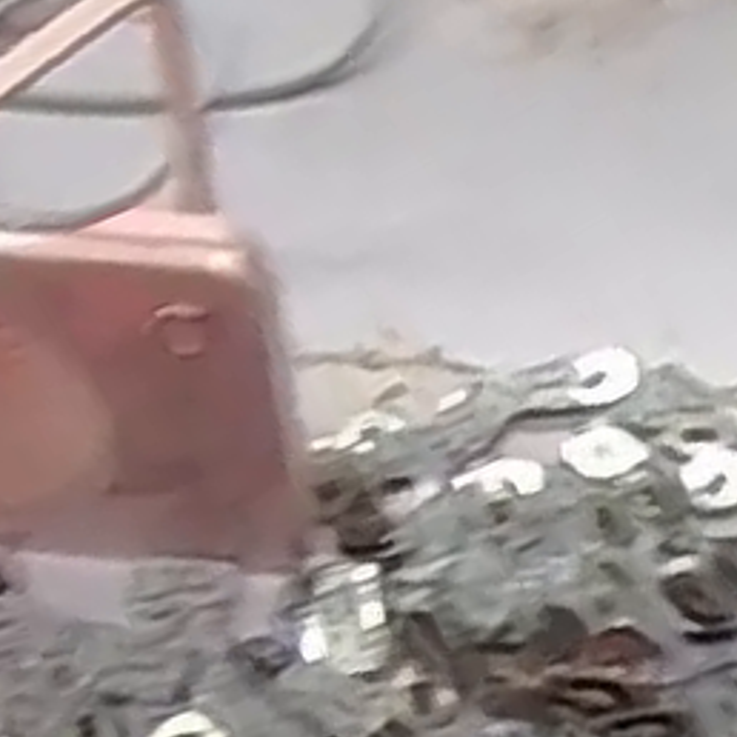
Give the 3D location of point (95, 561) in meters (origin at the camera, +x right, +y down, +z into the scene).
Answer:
(-0.079, 0.056, 0.519)

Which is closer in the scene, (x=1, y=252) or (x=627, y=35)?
(x=1, y=252)

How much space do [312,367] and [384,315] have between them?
1.29 inches

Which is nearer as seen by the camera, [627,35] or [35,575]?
[35,575]

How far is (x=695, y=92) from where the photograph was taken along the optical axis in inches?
24.06

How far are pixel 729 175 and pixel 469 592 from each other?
188mm

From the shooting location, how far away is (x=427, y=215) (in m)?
0.59

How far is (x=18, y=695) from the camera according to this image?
48.6cm

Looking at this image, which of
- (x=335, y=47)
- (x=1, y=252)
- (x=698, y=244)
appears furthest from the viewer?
(x=335, y=47)

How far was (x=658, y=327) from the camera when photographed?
1.807 ft

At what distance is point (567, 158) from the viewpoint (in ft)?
1.97

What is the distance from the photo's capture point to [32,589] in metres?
0.51

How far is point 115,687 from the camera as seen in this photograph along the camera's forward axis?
19.04 inches

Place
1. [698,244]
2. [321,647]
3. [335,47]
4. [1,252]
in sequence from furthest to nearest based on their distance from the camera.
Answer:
[335,47]
[698,244]
[321,647]
[1,252]

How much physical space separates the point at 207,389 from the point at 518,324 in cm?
10.2

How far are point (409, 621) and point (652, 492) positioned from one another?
8.1 centimetres

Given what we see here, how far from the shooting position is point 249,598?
0.50m

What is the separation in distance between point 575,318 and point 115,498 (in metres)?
0.15

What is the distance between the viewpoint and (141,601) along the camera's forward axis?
19.83 inches

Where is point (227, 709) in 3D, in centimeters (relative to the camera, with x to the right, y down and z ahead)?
(-3.7, 9.0, 47.4)

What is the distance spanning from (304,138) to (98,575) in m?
0.18

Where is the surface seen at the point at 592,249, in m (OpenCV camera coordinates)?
(0.072, -0.038, 0.579)

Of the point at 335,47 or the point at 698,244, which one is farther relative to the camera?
the point at 335,47
